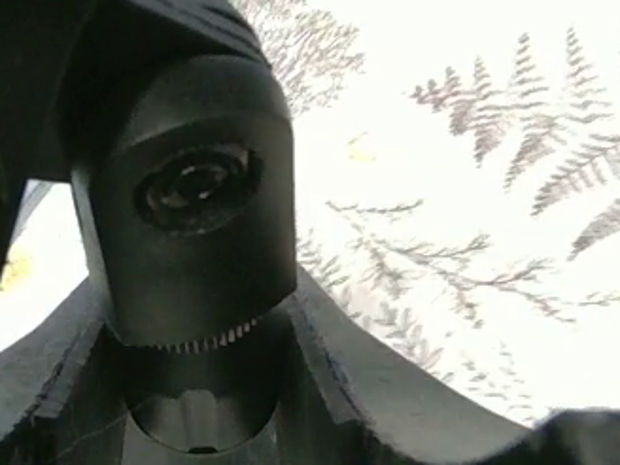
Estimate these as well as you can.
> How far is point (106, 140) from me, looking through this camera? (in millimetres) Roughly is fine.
82 mm
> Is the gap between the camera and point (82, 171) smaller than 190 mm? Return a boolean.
True
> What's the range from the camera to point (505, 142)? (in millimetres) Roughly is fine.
300 mm
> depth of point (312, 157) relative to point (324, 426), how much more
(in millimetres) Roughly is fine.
219 mm
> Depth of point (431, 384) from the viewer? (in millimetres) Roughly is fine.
92 mm
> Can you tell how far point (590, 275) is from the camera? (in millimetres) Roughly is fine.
282 mm
